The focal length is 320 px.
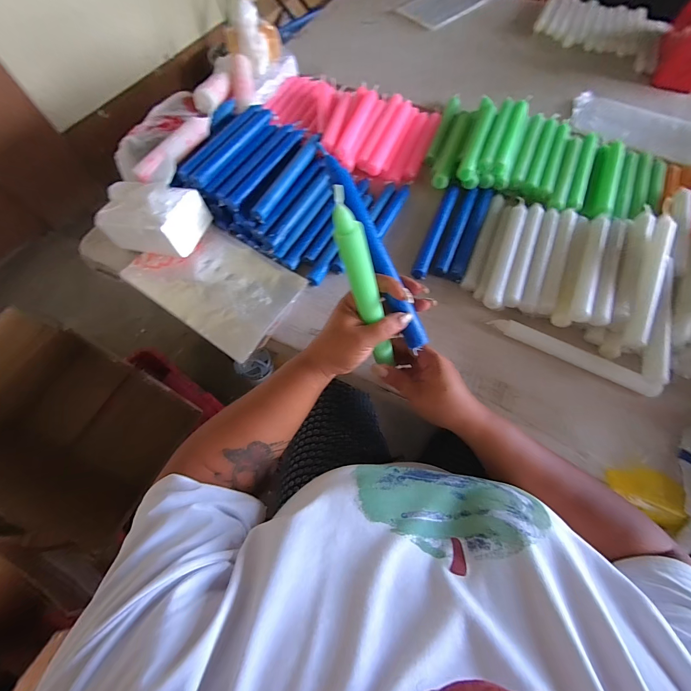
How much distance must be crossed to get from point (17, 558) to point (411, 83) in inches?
59.74

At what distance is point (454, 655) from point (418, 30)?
3.905ft

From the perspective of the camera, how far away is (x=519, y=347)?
0.428 m

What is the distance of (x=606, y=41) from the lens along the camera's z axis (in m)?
0.723

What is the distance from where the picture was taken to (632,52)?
716 mm

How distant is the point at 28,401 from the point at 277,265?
2.247 feet

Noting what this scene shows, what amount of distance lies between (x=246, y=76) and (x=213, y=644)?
2.660 feet

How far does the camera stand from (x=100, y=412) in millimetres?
849

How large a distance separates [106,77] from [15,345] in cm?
187.8

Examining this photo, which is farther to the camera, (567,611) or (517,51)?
(517,51)

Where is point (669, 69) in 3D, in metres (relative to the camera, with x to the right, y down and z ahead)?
(0.698, -0.595, 0.684)

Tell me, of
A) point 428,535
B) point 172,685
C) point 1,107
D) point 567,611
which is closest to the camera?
point 172,685

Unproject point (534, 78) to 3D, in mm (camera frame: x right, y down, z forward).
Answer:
(432, -612, 727)

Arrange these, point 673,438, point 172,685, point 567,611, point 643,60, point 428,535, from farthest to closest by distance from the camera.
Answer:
point 643,60 → point 673,438 → point 428,535 → point 567,611 → point 172,685

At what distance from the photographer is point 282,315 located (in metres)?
0.462

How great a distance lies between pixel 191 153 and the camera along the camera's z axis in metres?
0.505

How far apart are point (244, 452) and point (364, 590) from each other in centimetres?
17.8

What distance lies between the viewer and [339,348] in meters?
0.322

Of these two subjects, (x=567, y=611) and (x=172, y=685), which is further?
(x=567, y=611)

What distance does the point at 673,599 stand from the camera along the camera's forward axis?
230 mm

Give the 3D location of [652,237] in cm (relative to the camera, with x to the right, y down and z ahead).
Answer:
(42.2, -14.9, 43.6)

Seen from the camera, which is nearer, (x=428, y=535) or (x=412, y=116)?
(x=428, y=535)

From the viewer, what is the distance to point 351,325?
315mm
